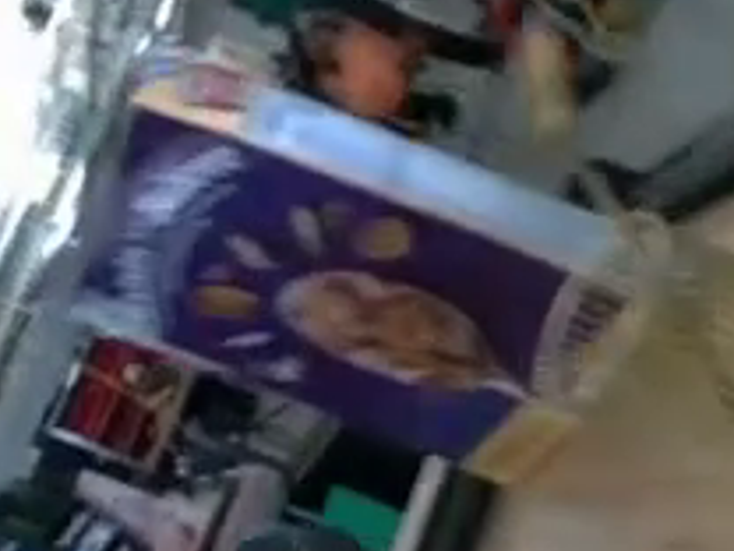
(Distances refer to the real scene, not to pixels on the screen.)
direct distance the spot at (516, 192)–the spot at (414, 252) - 0.06 meters.
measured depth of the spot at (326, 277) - 0.64 meters.
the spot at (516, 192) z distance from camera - 0.61 meters.
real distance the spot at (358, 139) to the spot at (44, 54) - 5.29 meters.
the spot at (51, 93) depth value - 5.56 meters.
